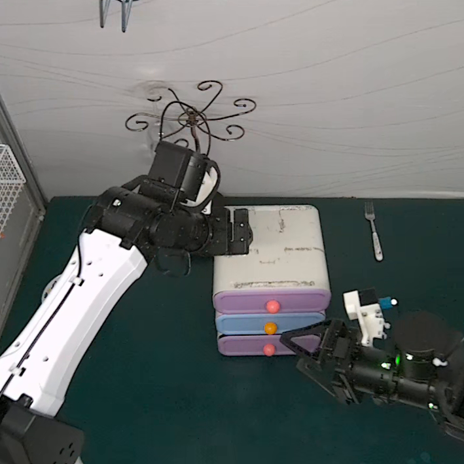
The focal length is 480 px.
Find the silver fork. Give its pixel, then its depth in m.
(368, 207), 1.218 m
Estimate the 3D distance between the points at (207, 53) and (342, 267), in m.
0.50
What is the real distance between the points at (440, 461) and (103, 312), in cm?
66.5
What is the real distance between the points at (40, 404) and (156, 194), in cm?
25.4
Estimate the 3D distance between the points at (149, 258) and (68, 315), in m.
0.10
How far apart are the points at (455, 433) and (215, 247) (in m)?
0.37
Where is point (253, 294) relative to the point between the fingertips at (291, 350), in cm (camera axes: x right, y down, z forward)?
-5.3, -6.6, 12.2
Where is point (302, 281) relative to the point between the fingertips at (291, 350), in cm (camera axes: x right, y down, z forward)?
2.9, -8.7, 12.2
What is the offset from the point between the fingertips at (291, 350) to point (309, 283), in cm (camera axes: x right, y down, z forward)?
4.0, -8.5, 12.2
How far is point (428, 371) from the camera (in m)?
0.52
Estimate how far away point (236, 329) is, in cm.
88.4
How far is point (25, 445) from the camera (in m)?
0.41
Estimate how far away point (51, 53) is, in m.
0.94
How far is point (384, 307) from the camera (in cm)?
65.9
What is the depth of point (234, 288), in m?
0.79
